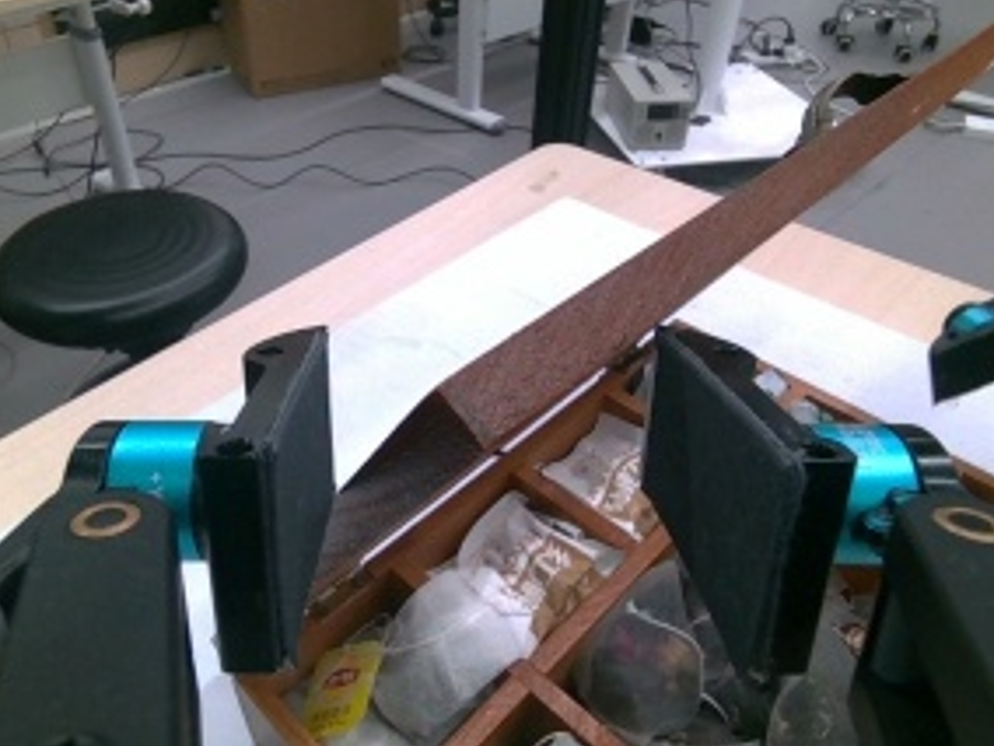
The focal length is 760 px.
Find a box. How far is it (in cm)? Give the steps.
Location: (306, 8)
Edge pixels: (225, 29), (397, 29)
Size in pixels = 397 − 225 = 172 px
Actual size ≈ 54.9 cm
Distance = focal length × actual size / size in pixels = 760 × 54.9 / 172 = 242.6 cm
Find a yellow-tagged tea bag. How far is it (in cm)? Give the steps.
Location: (337, 698)
Edge pixels: (327, 735), (353, 644)
Size in pixels = √((353 − 327)² + (735 − 644)²) = 95 px
Actual size ≈ 2.8 cm
Distance = focal length × actual size / size in pixels = 760 × 2.8 / 95 = 22.4 cm
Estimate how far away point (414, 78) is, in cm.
254.2
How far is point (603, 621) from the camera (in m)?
0.248
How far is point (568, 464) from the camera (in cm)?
30.6
